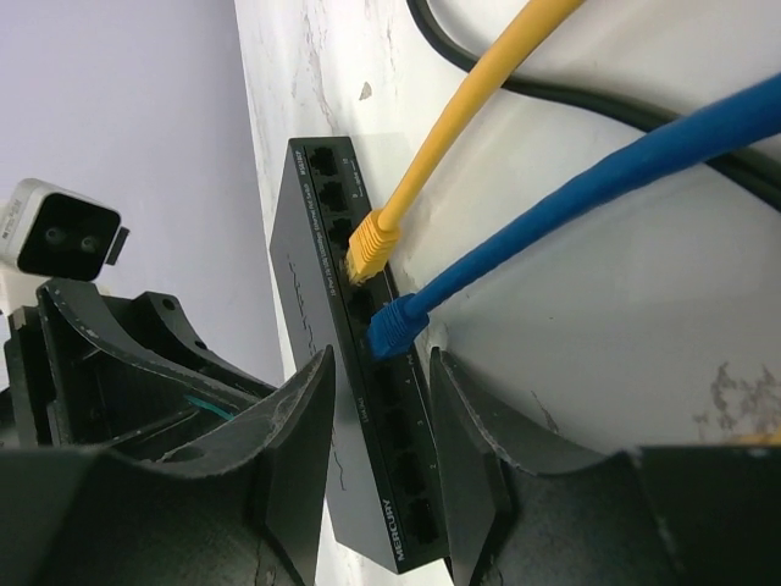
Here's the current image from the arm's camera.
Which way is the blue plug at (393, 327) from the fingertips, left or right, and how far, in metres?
right by 0.004 m
